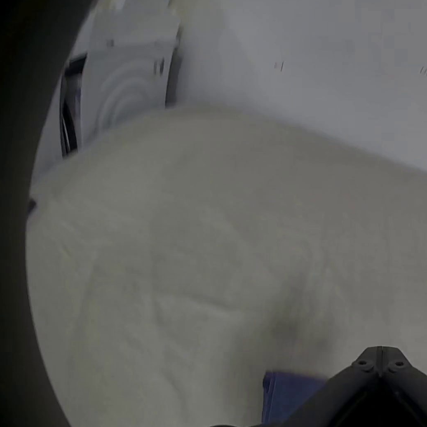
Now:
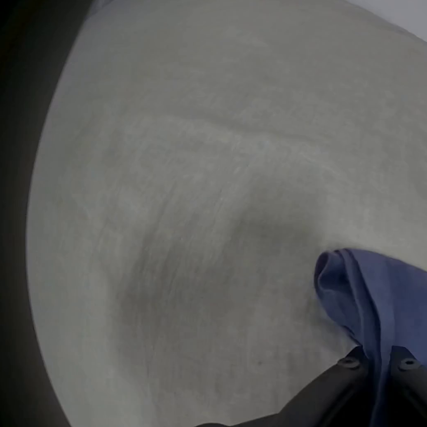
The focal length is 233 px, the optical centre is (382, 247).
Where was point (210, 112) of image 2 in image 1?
[213, 298]
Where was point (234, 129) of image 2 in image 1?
[229, 311]
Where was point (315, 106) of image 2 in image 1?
[273, 285]
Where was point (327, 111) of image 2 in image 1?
[281, 286]
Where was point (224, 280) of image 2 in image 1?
[238, 394]
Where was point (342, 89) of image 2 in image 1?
[290, 262]
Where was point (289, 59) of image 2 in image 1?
[254, 240]
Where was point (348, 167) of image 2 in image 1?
[295, 328]
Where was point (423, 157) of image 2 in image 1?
[347, 304]
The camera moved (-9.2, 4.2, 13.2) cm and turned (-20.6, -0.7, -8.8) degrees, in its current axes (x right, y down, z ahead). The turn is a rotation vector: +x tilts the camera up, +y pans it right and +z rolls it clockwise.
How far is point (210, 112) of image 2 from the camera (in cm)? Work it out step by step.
Match in image 1: (213, 298)
Lens distortion: too large to triangulate
Depth by eye ≈ 12.5 cm
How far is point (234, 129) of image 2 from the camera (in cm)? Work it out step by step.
Match in image 1: (229, 311)
Lens distortion: too large to triangulate
Depth by eye ≈ 13.2 cm
